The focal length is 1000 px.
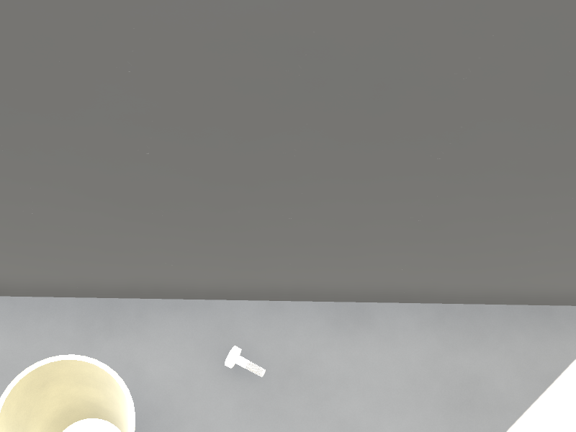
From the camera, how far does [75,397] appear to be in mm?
615

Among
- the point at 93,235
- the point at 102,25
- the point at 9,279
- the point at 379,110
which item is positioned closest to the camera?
the point at 102,25

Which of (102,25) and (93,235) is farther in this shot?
(93,235)

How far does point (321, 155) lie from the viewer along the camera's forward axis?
49.9cm

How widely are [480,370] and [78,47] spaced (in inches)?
14.80

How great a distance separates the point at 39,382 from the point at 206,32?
271 millimetres

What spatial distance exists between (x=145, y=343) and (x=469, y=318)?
8.77 inches

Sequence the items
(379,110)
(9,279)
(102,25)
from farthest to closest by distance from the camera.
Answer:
(9,279) > (379,110) > (102,25)

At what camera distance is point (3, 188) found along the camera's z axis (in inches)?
21.12

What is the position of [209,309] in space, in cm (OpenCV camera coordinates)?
(-5.4, 6.5, 68.4)

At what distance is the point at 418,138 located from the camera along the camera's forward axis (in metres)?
0.483

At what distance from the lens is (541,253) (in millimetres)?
608

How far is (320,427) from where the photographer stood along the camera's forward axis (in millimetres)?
651

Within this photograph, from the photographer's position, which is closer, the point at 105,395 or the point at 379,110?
the point at 379,110

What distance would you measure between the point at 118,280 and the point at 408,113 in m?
0.272

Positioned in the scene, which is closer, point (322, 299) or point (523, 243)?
point (523, 243)

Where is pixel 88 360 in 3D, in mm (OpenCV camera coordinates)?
(-114, 83, 571)

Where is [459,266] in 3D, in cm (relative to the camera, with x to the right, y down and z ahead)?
(10.8, 3.2, 62.8)

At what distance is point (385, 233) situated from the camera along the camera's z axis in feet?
1.918

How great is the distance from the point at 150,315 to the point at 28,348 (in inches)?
3.32

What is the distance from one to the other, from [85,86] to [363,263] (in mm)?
243

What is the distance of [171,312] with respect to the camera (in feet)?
2.241

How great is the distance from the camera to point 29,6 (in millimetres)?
393
